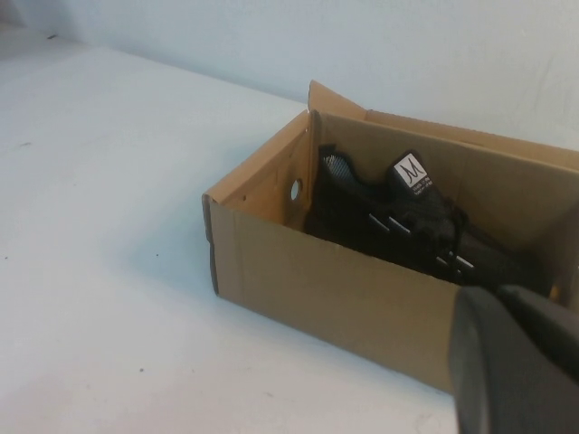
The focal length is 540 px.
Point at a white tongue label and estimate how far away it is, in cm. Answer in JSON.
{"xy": [409, 167], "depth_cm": 55.4}
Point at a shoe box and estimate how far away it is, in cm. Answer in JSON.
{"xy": [378, 309], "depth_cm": 45.2}
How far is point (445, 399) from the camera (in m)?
0.465
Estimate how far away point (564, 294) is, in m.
0.545
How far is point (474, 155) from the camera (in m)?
0.555
